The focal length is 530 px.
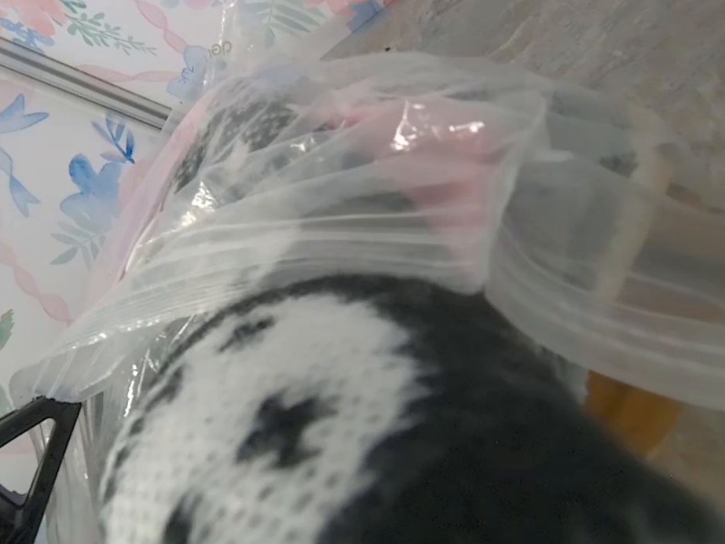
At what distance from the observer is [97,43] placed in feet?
2.211

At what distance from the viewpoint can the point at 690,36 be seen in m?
0.331

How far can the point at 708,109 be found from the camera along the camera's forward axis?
315mm

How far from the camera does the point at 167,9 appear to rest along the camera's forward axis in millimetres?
611

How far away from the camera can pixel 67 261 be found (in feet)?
2.363

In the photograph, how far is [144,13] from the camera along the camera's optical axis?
61.9 centimetres

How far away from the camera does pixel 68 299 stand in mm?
714

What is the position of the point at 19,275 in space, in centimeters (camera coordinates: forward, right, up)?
(67.3, -49.5, -0.5)

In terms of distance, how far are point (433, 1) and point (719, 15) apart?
23.9 centimetres

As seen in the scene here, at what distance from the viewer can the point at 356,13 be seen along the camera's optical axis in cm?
60.1

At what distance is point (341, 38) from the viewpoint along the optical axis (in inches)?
25.19

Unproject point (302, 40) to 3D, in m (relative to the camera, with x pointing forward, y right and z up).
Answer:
(0.649, -0.080, 0.265)

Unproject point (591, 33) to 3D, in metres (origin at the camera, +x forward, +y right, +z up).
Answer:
(0.378, 0.138, 0.141)
